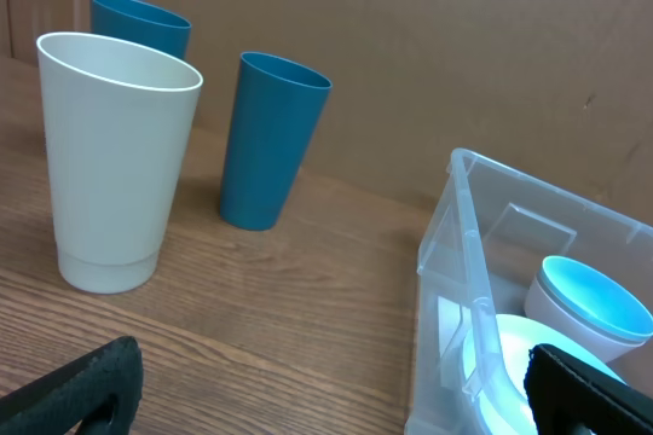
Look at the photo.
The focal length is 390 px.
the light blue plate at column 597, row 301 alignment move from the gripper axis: Right 27.0 cm / down 18.3 cm.
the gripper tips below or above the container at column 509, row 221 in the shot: Below.
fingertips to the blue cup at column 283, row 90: Left 4.7 cm / up 2.3 cm / forward 28.0 cm.
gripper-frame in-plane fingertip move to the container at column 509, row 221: Right 21.4 cm / down 14.7 cm.
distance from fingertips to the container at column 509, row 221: 45.0 cm.
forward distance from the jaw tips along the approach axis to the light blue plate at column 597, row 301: 25.5 cm.
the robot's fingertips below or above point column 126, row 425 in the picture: Above.
